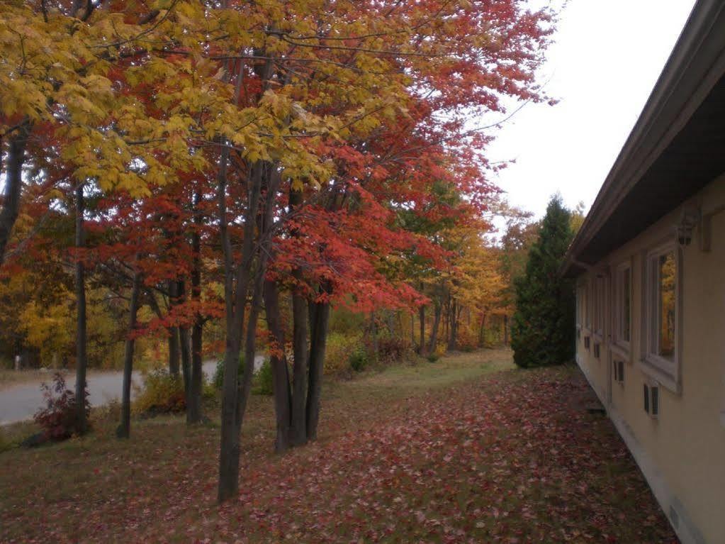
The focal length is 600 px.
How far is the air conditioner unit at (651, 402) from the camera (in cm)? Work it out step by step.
Opposite edges: (652, 385), (652, 417)
True size ≈ 30.8 cm
Size in the image = 417 - 385 = 32 px
Depth = focal length × true size / size in the image = 600 × 30.8 / 32 = 577.5 cm
